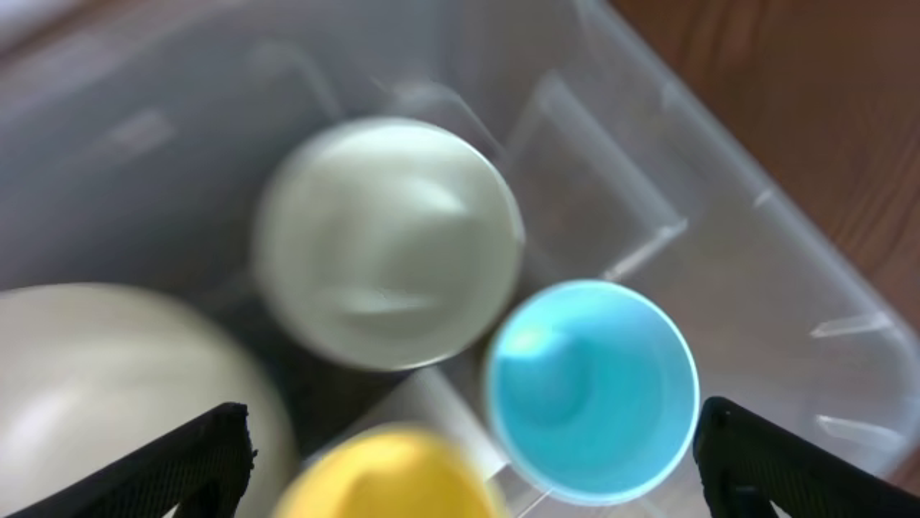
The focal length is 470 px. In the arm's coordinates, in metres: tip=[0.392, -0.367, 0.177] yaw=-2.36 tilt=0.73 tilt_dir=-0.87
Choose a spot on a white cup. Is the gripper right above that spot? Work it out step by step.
White cup: pixel (388, 236)
Going straight down, the gripper lands at: (437, 402)
Error right in the image ≈ -0.027 m
Error up in the image ≈ 0.081 m
Image right, in the arm's axes = (cos(yaw), sin(yaw)) = (cos(-2.36), sin(-2.36)) = (-0.710, -0.704)
Image up, in the arm's axes = (-sin(yaw), cos(yaw)) = (0.704, -0.710)
Move = error right · image right + error up · image up = -0.027 · (-0.710, -0.704) + 0.081 · (0.704, -0.710) = (0.076, -0.039) m
New position = tip + move = (0.392, -0.367) + (0.076, -0.039) = (0.468, -0.406) m
Distance to move = √(0.076² + (-0.039)²) = 0.085 m
Lined up (within 0.02 m)? 0.085 ≥ 0.02, so no
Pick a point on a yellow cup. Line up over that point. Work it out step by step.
Yellow cup: pixel (388, 482)
Going straight down, the gripper lands at: (437, 402)
Error right in the image ≈ -0.017 m
Error up in the image ≈ -0.021 m
Image right, in the arm's axes = (cos(yaw), sin(yaw)) = (cos(-2.36), sin(-2.36)) = (-0.710, -0.704)
Image up, in the arm's axes = (-sin(yaw), cos(yaw)) = (0.704, -0.710)
Move = error right · image right + error up · image up = -0.017 · (-0.710, -0.704) + (-0.021) · (0.704, -0.710) = (-0.003, 0.027) m
New position = tip + move = (0.392, -0.367) + (-0.003, 0.027) = (0.389, -0.340) m
Distance to move = √((-0.003)² + 0.027²) = 0.027 m
Lined up before moving (within 0.02 m)? 0.027 ≥ 0.02, so no
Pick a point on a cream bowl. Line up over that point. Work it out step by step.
Cream bowl: pixel (99, 389)
Going straight down, the gripper lands at: (437, 402)
Error right in the image ≈ -0.137 m
Error up in the image ≈ 0.005 m
Image right, in the arm's axes = (cos(yaw), sin(yaw)) = (cos(-2.36), sin(-2.36)) = (-0.710, -0.704)
Image up, in the arm's axes = (-sin(yaw), cos(yaw)) = (0.704, -0.710)
Move = error right · image right + error up · image up = -0.137 · (-0.710, -0.704) + 0.005 · (0.704, -0.710) = (0.101, 0.093) m
New position = tip + move = (0.392, -0.367) + (0.101, 0.093) = (0.493, -0.274) m
Distance to move = √(0.101² + 0.093²) = 0.137 m
Lined up before moving (within 0.02 m)? 0.137 ≥ 0.02, so no
